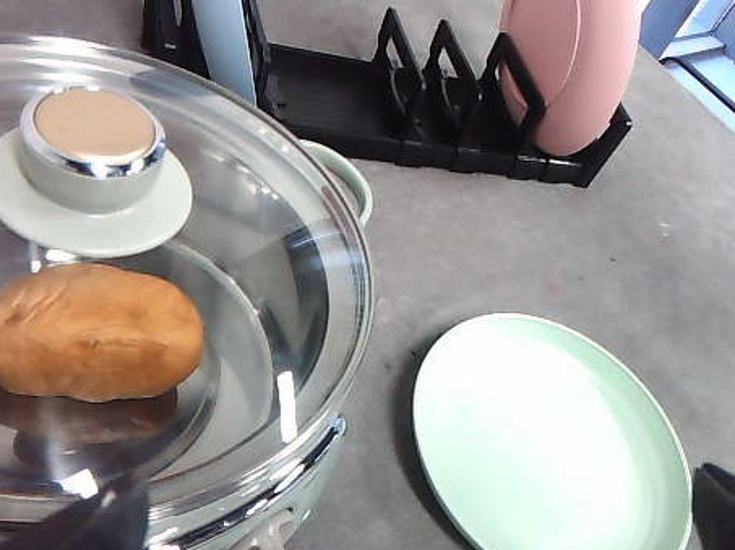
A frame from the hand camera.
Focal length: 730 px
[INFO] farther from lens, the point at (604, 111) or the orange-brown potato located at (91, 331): the point at (604, 111)
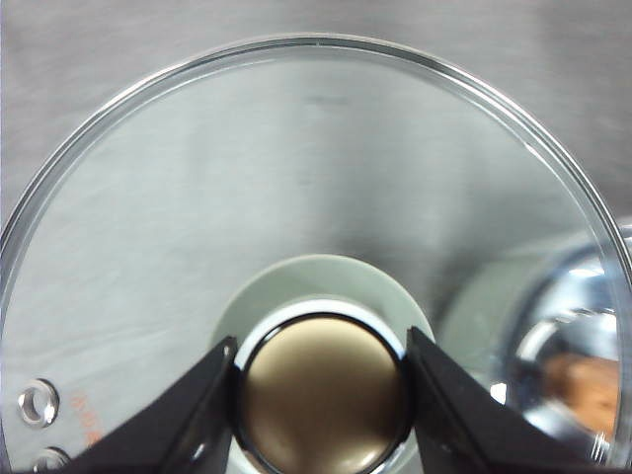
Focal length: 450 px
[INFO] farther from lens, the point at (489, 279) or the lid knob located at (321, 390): the point at (489, 279)
